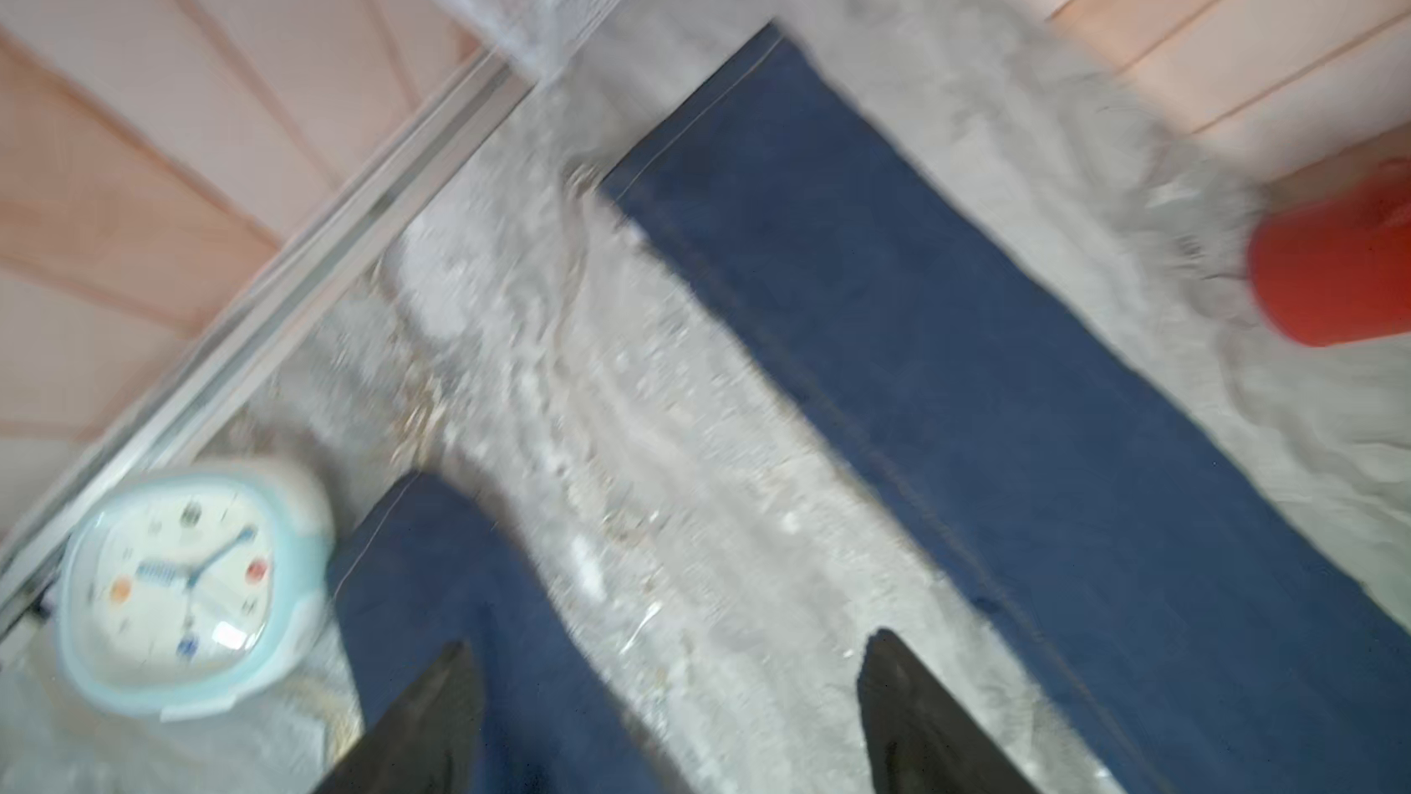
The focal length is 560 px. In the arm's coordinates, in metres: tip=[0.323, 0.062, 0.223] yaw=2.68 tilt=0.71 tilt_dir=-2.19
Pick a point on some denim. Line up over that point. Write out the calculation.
Denim: pixel (1237, 680)
Going straight down, the gripper lands at: (606, 543)
Offset right in the image ≈ 0.371 m
Offset up in the image ≈ -0.078 m
Image right, in the arm's axes = (cos(yaw), sin(yaw)) = (cos(2.68), sin(2.68)) = (-0.895, 0.445)
Image up, in the arm's axes = (-sin(yaw), cos(yaw)) = (-0.445, -0.895)
Move = offset right × image right + offset up × image up = 0.371 × (-0.895, 0.445) + (-0.078) × (-0.445, -0.895) = (-0.297, 0.235) m
Target = tip + move = (0.323, 0.062) + (-0.297, 0.235) = (0.026, 0.297) m
Length of the move = √((-0.297)² + 0.235²) = 0.379 m
Lined up to begin with (within 0.02 m)? 0.379 ≥ 0.02, so no
